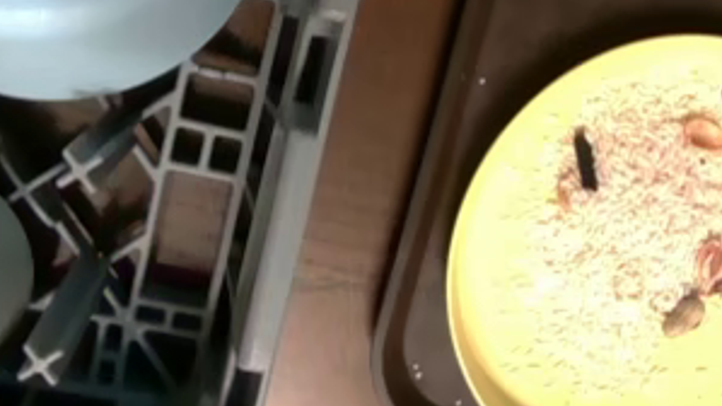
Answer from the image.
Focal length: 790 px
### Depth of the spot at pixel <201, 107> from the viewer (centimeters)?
It's about 28.0 centimeters away.

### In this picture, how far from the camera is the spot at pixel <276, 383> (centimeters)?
Close to 32.1 centimeters.

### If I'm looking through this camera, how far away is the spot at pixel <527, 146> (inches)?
The camera is 12.1 inches from the spot at pixel <527, 146>.

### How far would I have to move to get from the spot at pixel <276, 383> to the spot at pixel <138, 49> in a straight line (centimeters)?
About 16.4 centimeters apart.

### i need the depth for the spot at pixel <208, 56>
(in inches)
10.9 inches.

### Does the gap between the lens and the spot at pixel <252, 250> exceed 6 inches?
Yes

